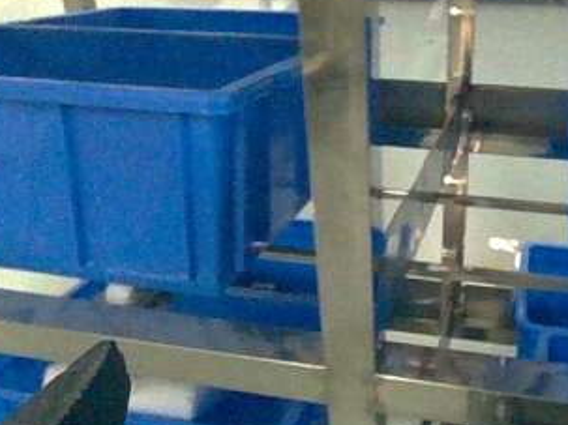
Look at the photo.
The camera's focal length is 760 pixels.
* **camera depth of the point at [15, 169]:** 644 mm.
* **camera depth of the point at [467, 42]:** 1111 mm.
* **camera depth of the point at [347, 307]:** 515 mm.
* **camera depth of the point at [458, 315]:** 1421 mm.
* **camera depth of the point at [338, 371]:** 548 mm.
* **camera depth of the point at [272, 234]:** 713 mm.
